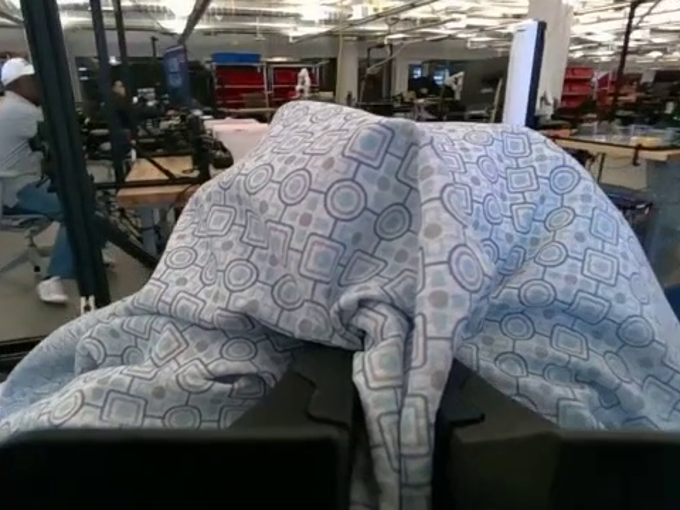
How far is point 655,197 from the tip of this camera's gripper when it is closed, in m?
3.67

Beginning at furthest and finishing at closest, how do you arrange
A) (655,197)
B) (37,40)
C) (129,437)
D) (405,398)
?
(655,197)
(37,40)
(405,398)
(129,437)

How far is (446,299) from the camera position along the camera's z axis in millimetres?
83

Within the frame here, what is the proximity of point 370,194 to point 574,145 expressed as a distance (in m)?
3.97

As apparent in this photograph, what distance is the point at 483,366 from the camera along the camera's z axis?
0.10 metres

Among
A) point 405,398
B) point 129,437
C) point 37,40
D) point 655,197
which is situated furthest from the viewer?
point 655,197

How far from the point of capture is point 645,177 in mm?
3222

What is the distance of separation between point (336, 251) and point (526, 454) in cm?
5.7

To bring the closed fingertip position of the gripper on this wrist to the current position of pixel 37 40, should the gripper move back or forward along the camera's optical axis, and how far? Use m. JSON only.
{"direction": "forward", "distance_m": 0.477}

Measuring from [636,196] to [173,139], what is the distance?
3.03 m

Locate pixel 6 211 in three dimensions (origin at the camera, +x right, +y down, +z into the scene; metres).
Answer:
(-1.955, -0.253, 2.606)

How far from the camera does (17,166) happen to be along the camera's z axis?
2.52 meters

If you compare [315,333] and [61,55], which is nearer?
[315,333]

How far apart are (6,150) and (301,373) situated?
3113mm

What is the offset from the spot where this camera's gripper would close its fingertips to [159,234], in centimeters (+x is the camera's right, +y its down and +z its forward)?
(-81.8, -11.1, 192.9)

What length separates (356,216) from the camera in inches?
3.76

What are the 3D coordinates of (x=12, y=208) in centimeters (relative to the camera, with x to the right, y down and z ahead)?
(-192.0, -26.9, 260.5)

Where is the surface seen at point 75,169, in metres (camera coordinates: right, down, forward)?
(-0.382, -0.124, 0.649)

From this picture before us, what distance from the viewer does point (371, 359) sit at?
0.08 metres

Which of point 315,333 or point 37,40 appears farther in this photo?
point 37,40

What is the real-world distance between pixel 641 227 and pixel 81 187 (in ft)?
11.23

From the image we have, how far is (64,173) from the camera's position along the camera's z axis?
2.112 feet

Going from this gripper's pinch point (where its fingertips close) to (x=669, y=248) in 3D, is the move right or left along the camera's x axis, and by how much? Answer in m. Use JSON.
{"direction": "right", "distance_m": 2.283}

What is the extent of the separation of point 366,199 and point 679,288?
400mm

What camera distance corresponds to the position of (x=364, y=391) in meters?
0.07

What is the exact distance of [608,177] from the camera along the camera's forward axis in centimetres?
356.4

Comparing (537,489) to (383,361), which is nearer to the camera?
(537,489)
